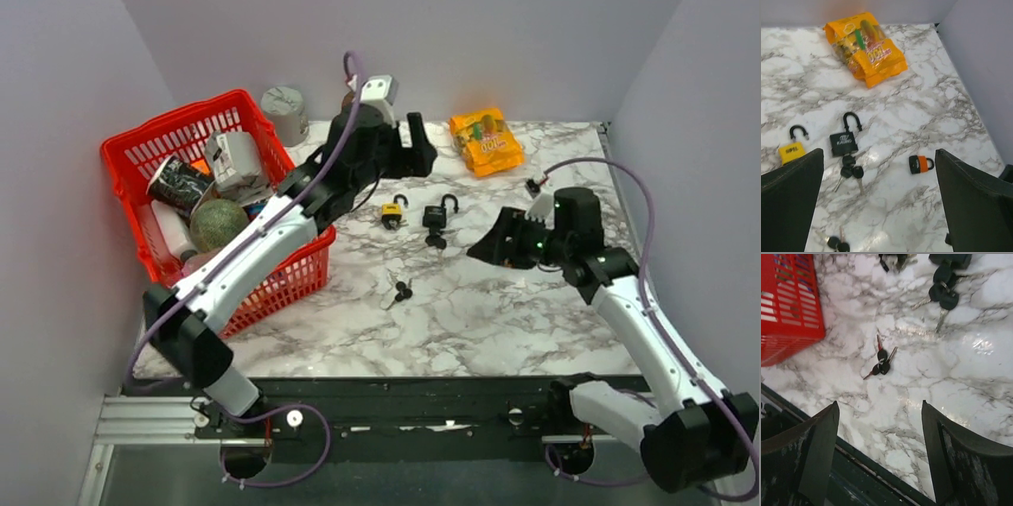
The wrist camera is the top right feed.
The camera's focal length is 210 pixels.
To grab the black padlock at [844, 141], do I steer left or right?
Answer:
The answer is left.
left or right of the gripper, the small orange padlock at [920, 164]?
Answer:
From what I can see, right.
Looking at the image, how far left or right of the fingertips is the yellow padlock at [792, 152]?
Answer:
18.1 centimetres to the left or so.
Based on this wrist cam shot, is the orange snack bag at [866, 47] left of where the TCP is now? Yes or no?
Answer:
yes
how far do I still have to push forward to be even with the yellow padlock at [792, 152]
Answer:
About 14.0 centimetres along the axis.
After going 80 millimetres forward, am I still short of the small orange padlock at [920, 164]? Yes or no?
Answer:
yes
